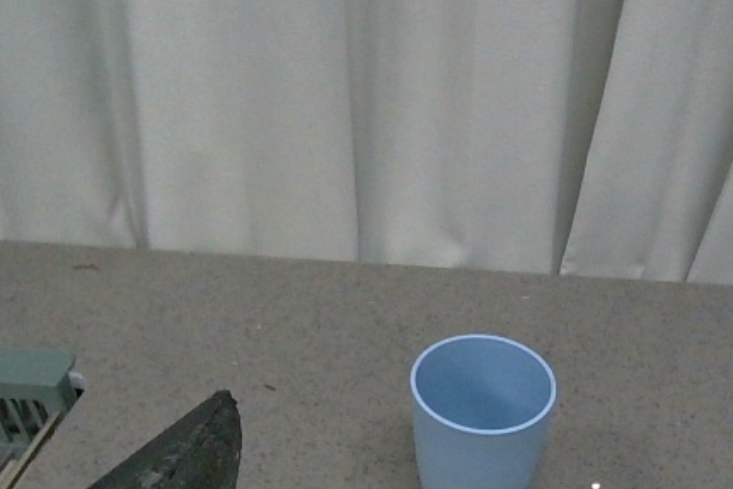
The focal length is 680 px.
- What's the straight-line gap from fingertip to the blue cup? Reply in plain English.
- Looks like 0.24 metres.
